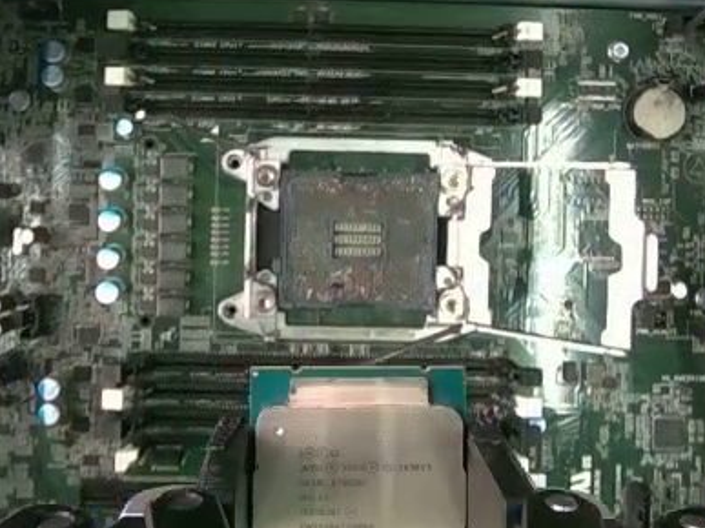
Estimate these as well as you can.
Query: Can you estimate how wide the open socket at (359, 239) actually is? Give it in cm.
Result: 8.6 centimetres
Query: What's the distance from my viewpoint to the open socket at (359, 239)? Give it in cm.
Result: 27.1 centimetres
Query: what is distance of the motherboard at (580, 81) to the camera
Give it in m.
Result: 0.278 metres
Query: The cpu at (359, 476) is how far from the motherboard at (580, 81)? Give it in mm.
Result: 188 millimetres
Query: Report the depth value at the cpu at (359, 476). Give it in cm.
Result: 14.6 centimetres
